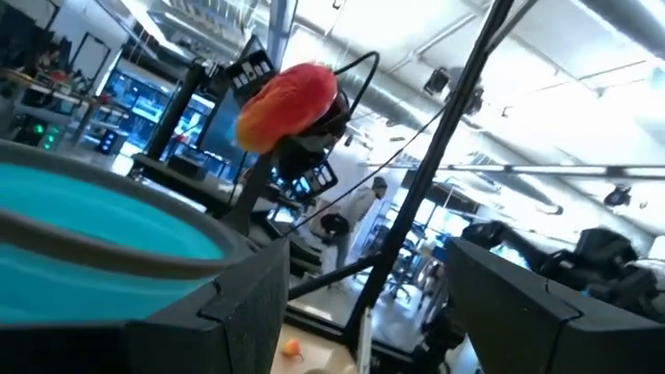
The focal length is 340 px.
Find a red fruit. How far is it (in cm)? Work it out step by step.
Position in the image: (294, 99)
Endpoints: (238, 140), (333, 71)
Apparent size = sqrt((333 - 238)^2 + (140 - 71)^2) = 117 px
Real size ≈ 10.9 cm
Distance from the camera = focal length * real size / apparent size = 340 * 10.9 / 117 = 31.7 cm
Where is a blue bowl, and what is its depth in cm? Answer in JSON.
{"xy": [111, 249], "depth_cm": 15.8}
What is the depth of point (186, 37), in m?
5.141
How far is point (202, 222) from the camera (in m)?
0.317
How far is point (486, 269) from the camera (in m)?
0.081
